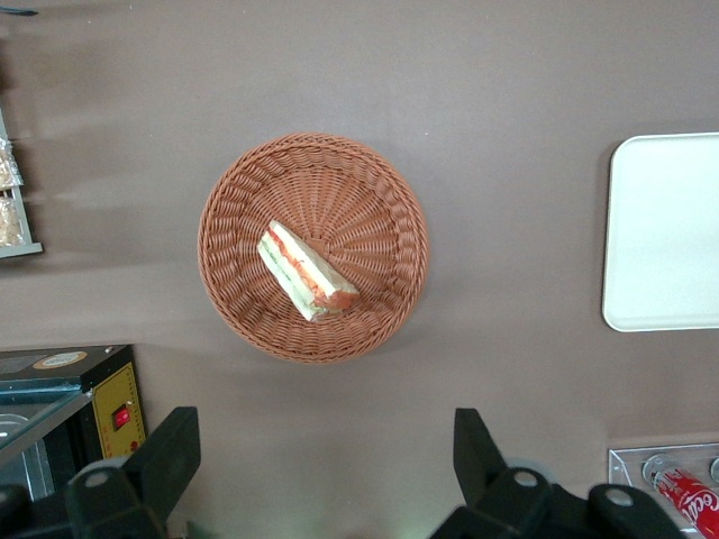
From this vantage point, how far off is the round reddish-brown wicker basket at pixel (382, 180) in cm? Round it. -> 55
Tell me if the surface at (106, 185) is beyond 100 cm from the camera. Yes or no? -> No.
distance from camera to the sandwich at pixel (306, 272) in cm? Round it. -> 51
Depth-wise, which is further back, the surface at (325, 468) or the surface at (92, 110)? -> surface at (325, 468)
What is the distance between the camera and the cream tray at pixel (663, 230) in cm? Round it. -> 59
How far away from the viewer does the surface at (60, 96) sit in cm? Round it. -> 57
